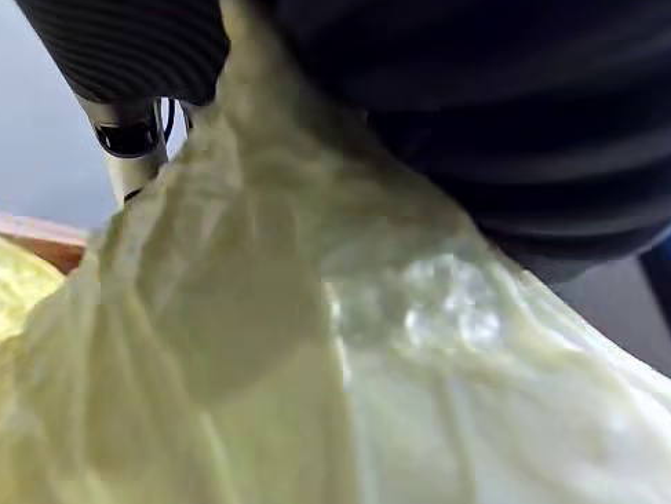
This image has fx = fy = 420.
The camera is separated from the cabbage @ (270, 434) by 5.6 cm.
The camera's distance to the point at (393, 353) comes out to 6.0 cm.
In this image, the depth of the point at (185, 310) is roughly 6.9 cm.
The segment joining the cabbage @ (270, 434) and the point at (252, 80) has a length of 5.1 cm.
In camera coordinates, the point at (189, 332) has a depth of 6.6 cm.
